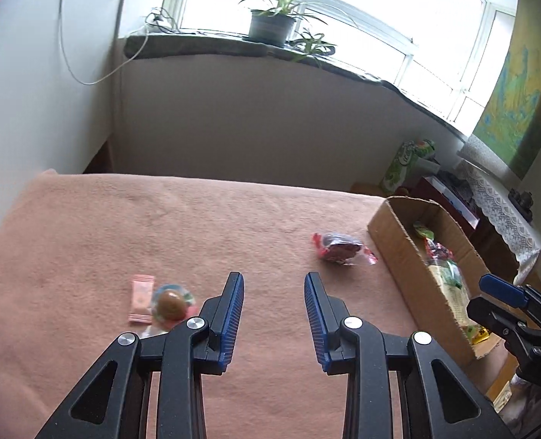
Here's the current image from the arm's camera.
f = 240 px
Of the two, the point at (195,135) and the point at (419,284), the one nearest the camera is the point at (419,284).
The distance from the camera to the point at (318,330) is 7.9 centimetres.
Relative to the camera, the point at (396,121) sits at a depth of 77.5 centimetres.
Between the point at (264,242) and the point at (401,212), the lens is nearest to the point at (264,242).
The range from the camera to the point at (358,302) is 24.5 centimetres.
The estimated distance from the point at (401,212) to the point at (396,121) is 64.6 centimetres.
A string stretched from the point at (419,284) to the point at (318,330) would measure 22.2 centimetres.
